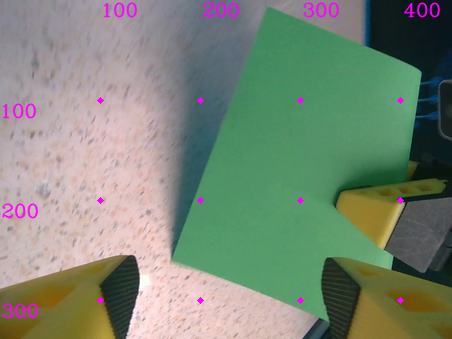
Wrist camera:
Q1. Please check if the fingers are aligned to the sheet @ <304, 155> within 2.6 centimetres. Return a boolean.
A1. False

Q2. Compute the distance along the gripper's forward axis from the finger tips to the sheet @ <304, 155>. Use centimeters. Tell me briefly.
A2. 11 centimetres from the fingertips.

